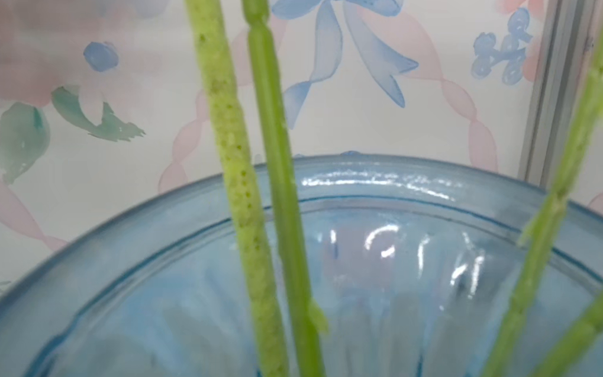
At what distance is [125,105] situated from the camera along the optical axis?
45.0cm

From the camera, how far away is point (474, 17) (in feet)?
1.346

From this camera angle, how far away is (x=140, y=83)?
0.442m

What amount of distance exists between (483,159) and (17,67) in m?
0.509

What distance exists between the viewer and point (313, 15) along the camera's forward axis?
414 millimetres

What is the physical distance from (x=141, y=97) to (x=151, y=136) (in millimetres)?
39

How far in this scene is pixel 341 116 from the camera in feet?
1.493

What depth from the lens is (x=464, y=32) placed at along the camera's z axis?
0.416 metres

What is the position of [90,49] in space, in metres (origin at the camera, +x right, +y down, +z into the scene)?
(-0.201, -0.127, 0.430)

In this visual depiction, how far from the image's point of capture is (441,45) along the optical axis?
422 mm

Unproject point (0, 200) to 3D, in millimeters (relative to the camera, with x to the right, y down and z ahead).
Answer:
(-322, 13, 490)

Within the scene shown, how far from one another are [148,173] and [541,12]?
1.533ft

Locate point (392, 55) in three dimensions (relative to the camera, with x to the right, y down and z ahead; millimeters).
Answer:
(102, -136, 428)

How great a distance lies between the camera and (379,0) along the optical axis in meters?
0.406

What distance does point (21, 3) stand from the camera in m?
0.414

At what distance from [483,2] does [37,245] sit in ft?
1.851

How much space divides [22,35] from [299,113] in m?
0.267
